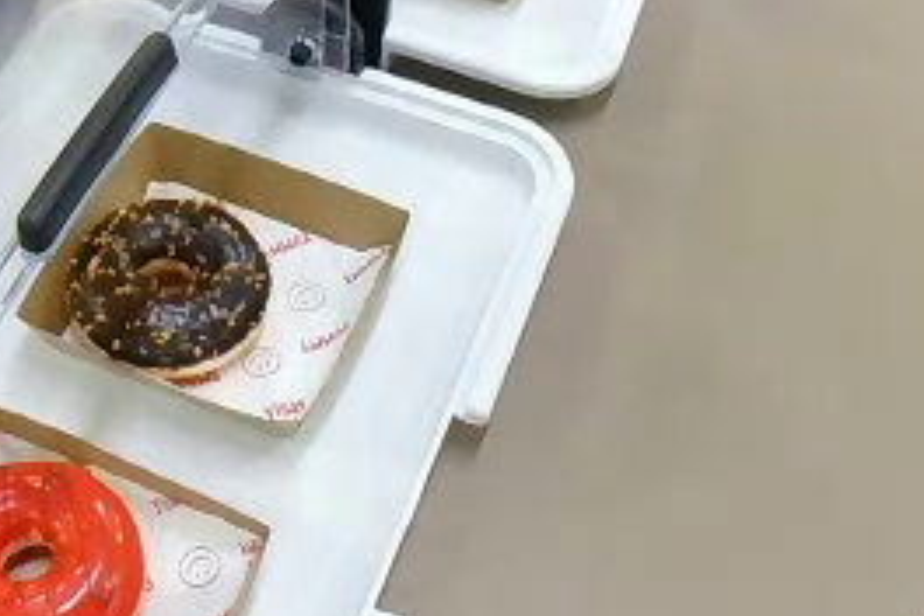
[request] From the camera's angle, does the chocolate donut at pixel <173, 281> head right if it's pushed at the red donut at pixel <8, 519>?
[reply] no
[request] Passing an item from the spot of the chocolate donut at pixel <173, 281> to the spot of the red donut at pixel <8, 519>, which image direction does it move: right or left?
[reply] left
